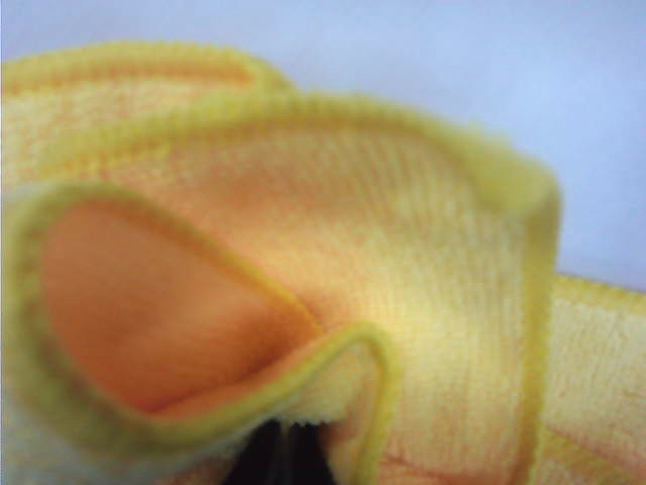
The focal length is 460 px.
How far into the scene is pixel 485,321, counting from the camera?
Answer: Its depth is about 100 mm.
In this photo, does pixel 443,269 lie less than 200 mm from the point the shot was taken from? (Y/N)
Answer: Y.
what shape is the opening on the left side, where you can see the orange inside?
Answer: a rounded teardrop-like loop
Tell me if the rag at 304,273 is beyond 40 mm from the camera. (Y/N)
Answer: Y.
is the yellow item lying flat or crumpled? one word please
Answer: crumpled
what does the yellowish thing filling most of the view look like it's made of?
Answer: it looks like a thin, soft woven or knitted fabric.
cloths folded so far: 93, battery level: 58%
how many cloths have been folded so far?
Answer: 93 cloths
